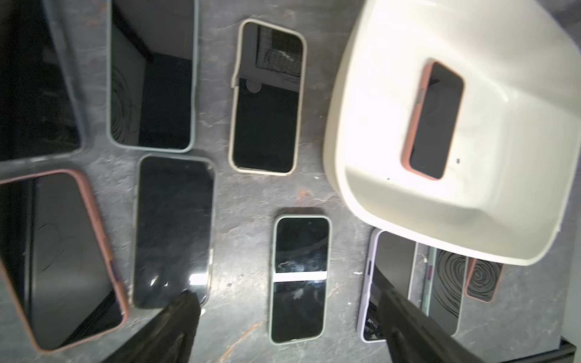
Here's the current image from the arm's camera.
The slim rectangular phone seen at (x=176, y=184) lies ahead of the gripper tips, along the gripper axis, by 4.8 inches.
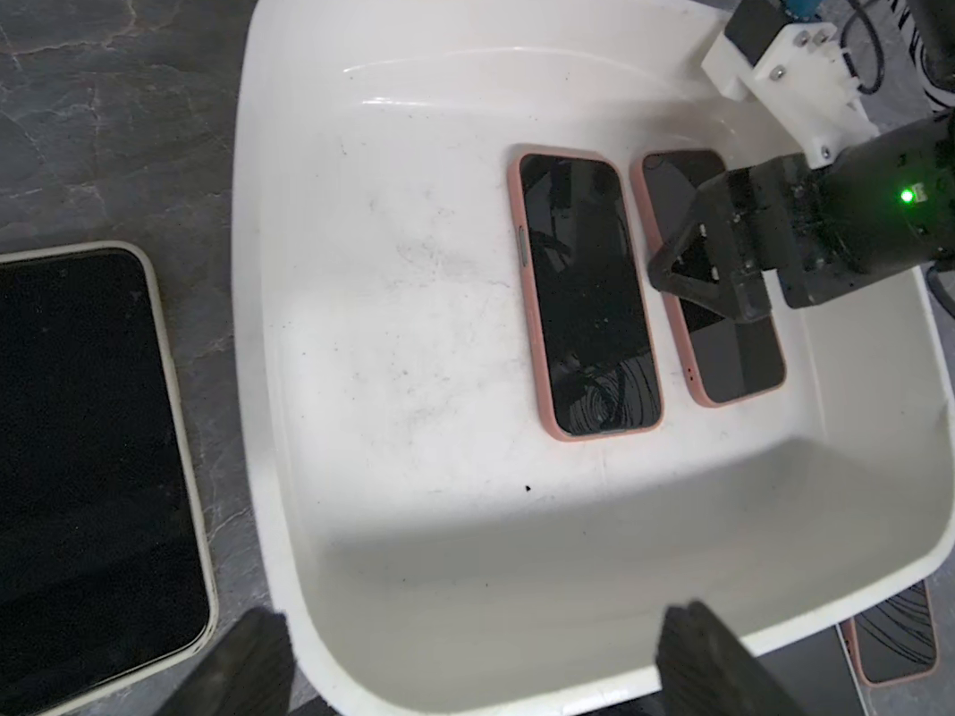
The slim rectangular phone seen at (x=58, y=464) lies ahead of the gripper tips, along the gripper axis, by 4.1 inches.
